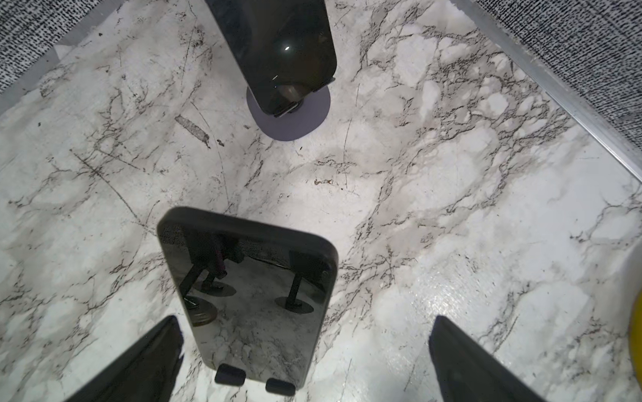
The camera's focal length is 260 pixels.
Operator: Straight-line distance, the surface at (328, 120) to the surface at (213, 40)? Answer in a sentence.
Robot: That's roughly 15.1cm.
Operator: Straight-line distance, the surface at (25, 152) to the surface at (270, 253)? Answer in a sentence.
Robot: That's roughly 33.0cm.
Operator: Straight-line distance, the surface at (569, 82) to the surface at (584, 37)? Answer in a sentence.
Robot: That's roughly 5.4cm.
Operator: Please tell me the depth of the surface at (584, 37) as seen from the camera. Answer in a sentence.
Robot: It's 28.9cm away.
Operator: Please tell me the depth of the surface at (569, 82) as seen from the camera. Tell me briefly.
Robot: 32.9cm or so.
